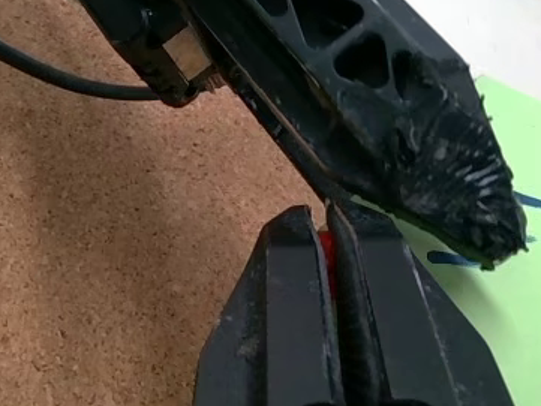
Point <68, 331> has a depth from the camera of 174 millimetres.
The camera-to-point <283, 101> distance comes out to 96 millimetres.
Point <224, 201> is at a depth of 234 millimetres.
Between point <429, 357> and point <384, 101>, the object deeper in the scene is point <384, 101>.
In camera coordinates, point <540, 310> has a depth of 99 millimetres.
